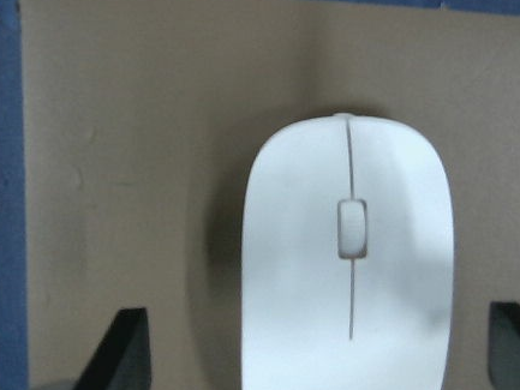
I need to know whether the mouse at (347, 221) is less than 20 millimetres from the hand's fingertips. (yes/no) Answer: No
